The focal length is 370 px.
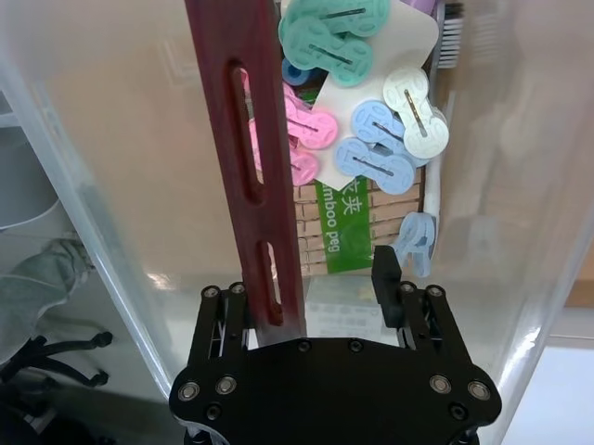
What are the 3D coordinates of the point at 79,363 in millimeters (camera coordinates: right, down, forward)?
(-993, 646, 1660)

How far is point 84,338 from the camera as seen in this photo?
1.536m

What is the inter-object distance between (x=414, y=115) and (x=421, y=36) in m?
0.040

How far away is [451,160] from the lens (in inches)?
10.14

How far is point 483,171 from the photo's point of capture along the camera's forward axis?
25.6 cm

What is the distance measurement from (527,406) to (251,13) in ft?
1.298

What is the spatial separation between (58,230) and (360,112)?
4.057ft

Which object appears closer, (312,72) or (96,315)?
(312,72)

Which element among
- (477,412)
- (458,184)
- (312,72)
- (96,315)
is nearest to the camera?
(477,412)

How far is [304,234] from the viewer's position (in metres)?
0.272

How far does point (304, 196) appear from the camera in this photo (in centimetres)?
25.6

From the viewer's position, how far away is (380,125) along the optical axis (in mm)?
213

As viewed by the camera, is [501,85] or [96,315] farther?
[96,315]

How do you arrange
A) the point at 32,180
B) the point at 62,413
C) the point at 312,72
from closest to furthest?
the point at 312,72 < the point at 32,180 < the point at 62,413

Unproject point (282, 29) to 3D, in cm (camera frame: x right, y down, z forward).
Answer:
(-0.6, -9.7, 18.1)

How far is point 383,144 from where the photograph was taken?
0.715ft

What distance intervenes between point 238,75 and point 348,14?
120 millimetres

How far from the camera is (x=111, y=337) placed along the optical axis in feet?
4.844

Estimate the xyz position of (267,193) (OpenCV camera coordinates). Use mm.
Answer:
(-8, -9, 108)

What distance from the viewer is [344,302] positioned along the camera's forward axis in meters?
0.281

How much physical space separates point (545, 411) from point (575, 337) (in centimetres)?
8.8

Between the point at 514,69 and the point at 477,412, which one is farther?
the point at 514,69

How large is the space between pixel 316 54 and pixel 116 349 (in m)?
1.652
